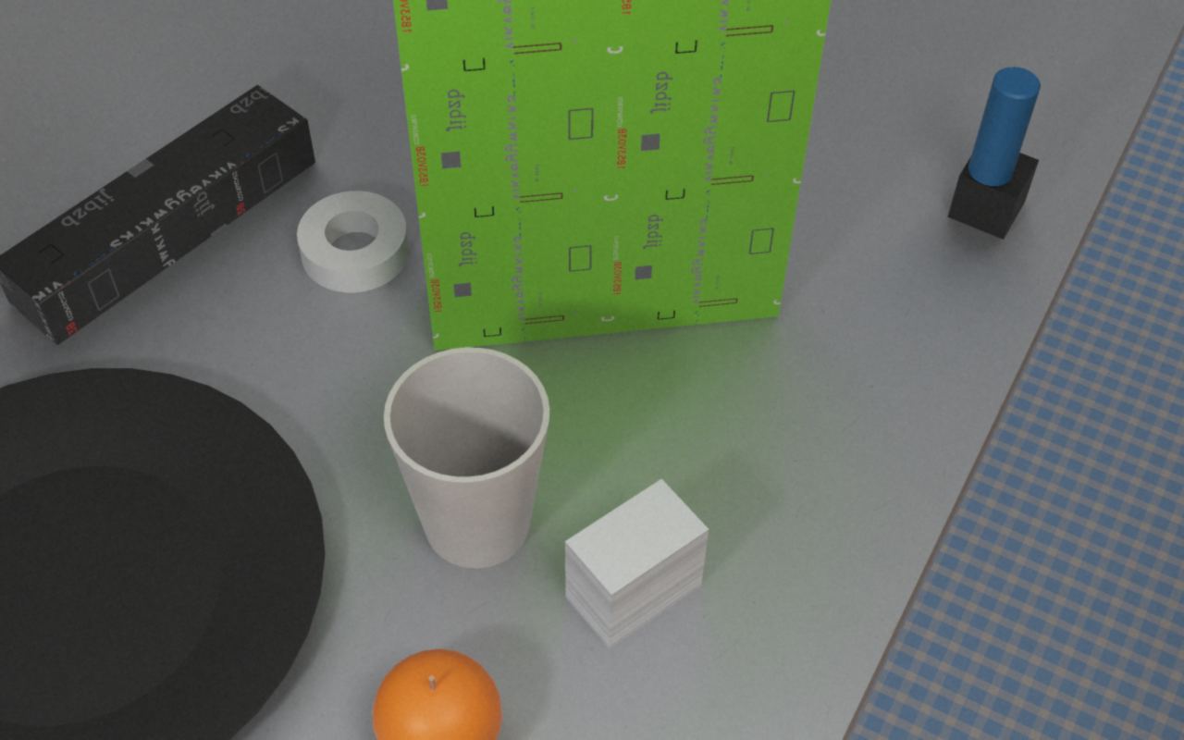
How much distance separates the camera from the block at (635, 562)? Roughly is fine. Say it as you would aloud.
Twenty-nine inches.

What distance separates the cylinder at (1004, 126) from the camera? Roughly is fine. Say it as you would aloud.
Thirty-five inches.

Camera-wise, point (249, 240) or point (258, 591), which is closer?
Point (258, 591).

